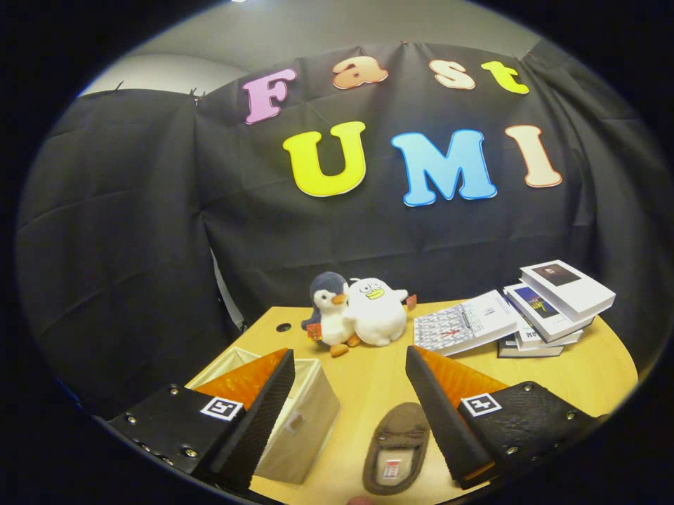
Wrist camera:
how far between the point at (506, 218) and the point at (444, 193)
In cm, please. Answer in JSON.
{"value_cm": 26.4}

Work out how far the point at (332, 280) is from the camera's viewpoint. In cm, please. Answer in JSON.
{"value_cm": 55.6}

Where in the image can you see the wooden table? Answer in JSON.
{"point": [378, 379]}

Looking at this photo, what's the depth of the white duck? In cm, please. Answer in JSON.
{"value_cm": 54.4}

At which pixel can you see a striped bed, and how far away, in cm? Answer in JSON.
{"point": null, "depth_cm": null}

beige fabric storage box visible? Answer in JSON.
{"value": true}

